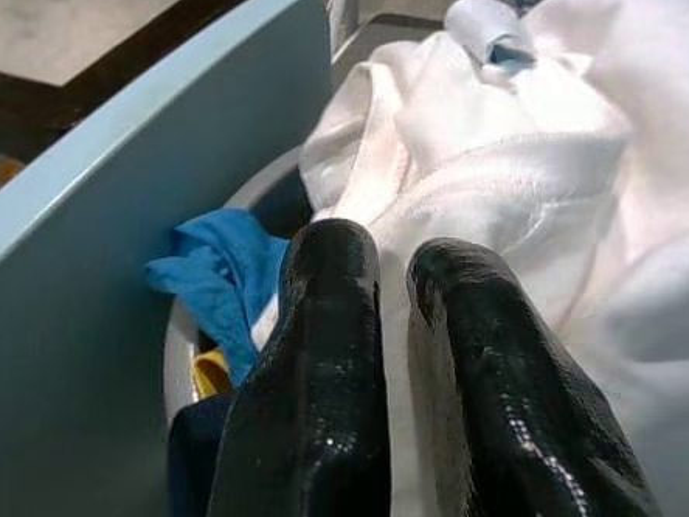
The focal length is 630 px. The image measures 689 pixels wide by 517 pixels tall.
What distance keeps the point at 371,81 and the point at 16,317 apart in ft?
0.56

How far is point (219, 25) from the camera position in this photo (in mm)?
374

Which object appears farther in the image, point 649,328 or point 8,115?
point 8,115

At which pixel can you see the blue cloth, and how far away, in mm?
(216, 274), 301 mm

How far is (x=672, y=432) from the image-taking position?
0.13m

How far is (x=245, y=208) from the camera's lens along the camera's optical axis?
0.35 metres

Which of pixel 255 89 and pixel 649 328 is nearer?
pixel 649 328

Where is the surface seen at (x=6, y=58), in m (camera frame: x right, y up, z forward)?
(-0.418, 0.248, 0.761)

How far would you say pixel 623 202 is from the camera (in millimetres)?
161

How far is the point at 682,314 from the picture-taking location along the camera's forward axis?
132 mm

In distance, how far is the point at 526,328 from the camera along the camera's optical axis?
2.77 inches

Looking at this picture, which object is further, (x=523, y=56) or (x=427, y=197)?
(x=523, y=56)

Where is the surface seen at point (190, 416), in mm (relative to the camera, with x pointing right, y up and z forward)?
(-51, -52, 212)

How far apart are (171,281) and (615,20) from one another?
0.690 feet

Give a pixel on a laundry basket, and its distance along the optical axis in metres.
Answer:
[180, 333], 0.285 metres

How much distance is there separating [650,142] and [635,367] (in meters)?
0.07

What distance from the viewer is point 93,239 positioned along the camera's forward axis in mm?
284

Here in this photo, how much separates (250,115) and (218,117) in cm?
3.7

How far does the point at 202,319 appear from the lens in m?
0.28
